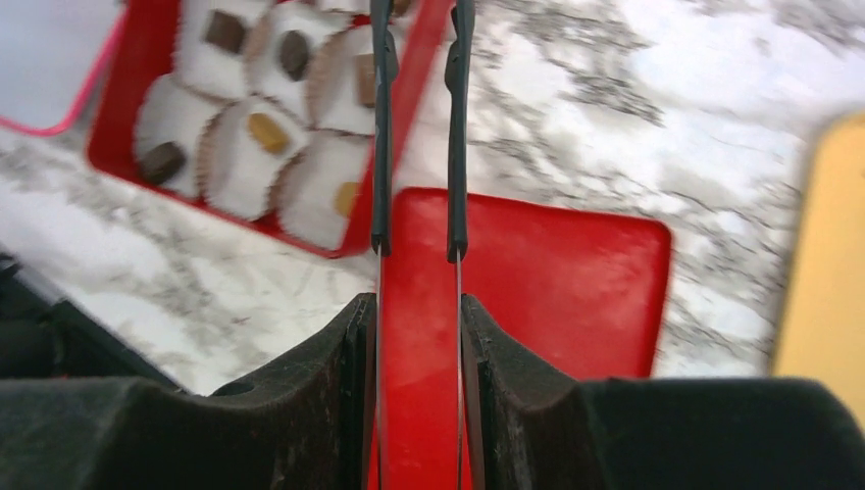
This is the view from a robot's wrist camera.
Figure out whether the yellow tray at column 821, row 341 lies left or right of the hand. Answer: Right.
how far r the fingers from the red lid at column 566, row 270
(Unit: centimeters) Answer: Approx. 19.6cm.
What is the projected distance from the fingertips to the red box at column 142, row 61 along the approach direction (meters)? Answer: Approx. 0.226m.
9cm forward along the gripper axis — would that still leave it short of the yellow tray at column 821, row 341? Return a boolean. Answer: False
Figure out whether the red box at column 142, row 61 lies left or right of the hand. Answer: Left.
